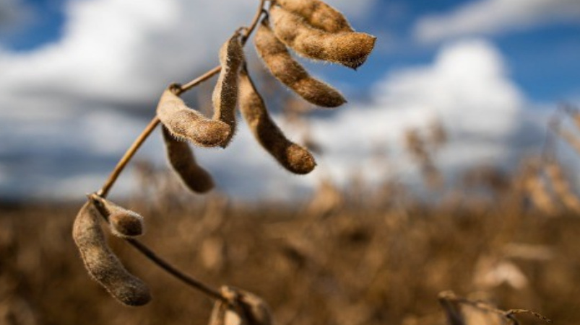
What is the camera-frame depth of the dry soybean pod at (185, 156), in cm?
31.0
